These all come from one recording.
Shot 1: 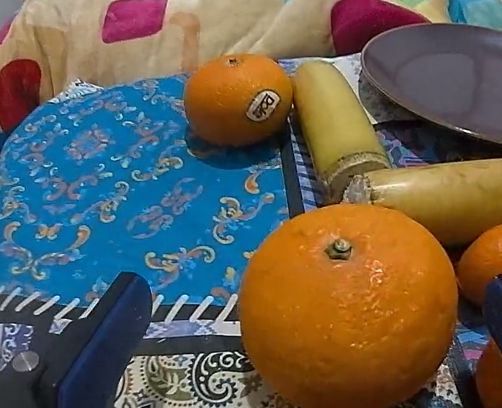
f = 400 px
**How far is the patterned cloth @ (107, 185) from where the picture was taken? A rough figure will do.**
9 inches

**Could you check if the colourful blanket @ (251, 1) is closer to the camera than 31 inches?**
yes

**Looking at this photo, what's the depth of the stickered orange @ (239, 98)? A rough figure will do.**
8 inches

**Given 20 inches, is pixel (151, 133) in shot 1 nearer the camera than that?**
yes

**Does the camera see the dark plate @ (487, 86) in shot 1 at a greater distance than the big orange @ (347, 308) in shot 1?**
yes

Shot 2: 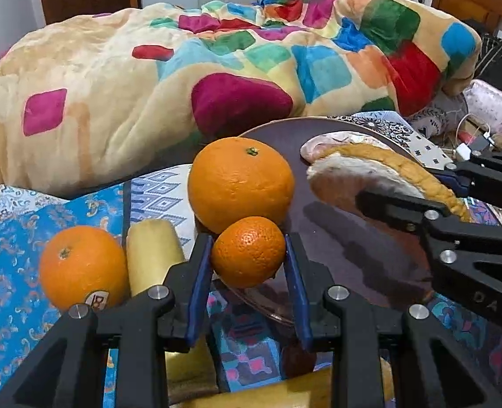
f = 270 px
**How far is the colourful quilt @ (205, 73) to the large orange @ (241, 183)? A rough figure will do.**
11 inches

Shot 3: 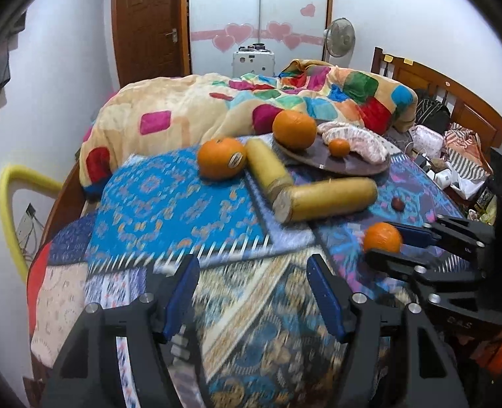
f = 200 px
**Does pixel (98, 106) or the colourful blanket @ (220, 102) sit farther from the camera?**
pixel (98, 106)

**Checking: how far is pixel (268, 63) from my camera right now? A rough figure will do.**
57 inches

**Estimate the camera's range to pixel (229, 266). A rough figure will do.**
7 inches

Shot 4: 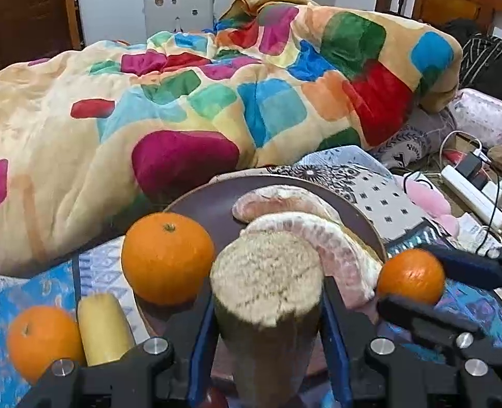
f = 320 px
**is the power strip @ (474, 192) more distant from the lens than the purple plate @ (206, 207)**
yes

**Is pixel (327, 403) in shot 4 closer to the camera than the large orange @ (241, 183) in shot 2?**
no

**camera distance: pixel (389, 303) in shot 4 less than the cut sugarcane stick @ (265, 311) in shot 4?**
no

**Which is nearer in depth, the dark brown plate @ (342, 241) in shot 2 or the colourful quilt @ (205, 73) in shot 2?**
the dark brown plate

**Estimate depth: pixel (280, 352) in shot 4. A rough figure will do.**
4 inches

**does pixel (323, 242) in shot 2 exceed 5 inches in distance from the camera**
yes

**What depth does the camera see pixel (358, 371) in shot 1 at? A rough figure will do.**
4 inches

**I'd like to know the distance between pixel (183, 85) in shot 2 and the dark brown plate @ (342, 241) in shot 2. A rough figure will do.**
12 inches

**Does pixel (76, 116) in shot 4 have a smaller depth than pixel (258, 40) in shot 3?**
yes

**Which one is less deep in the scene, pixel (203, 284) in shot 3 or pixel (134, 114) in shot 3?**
pixel (203, 284) in shot 3

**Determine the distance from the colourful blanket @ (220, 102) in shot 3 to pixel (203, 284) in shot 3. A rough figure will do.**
21 inches

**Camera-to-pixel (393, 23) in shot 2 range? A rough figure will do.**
19 inches

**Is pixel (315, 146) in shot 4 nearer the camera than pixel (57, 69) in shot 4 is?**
yes

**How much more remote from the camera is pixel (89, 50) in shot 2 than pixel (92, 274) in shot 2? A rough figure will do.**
13 inches

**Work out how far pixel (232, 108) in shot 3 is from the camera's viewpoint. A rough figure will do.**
20 inches

